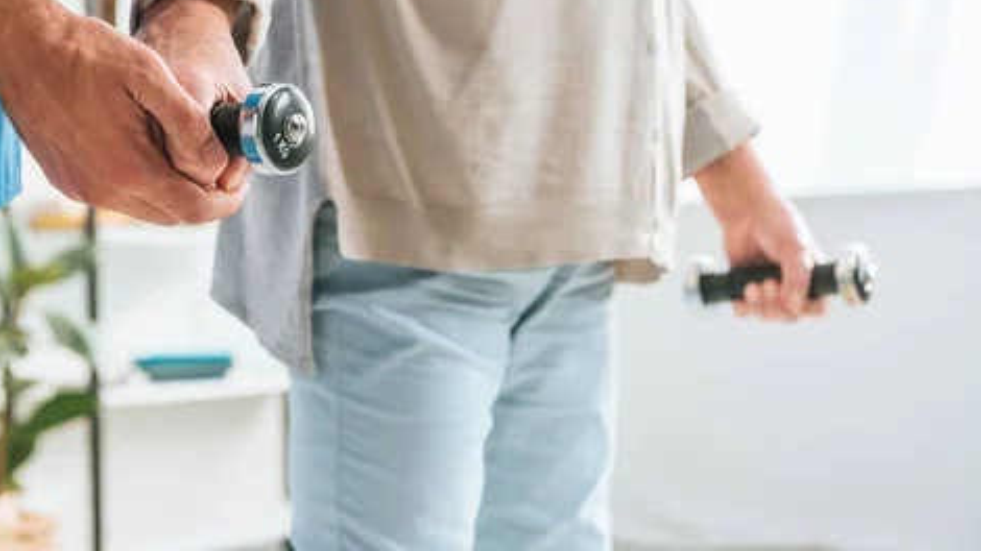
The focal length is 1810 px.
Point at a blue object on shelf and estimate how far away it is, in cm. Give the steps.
Location: (184, 366)
Edge pixels: (138, 366), (232, 366)
Apparent span = 232 - 138 = 94 px
Real span ≈ 17.3 cm
Depth = focal length × real span / apparent span = 1810 × 17.3 / 94 = 333.1 cm
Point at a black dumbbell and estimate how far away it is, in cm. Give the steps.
Location: (823, 278)
Edge pixels: (685, 284), (875, 274)
Apparent span = √((875 - 685)² + (284 - 274)²) = 190 px
Real span ≈ 18.3 cm
Depth = focal length × real span / apparent span = 1810 × 18.3 / 190 = 174.3 cm
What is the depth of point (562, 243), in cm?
151.2
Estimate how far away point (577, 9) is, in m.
1.548
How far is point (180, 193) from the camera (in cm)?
122.8
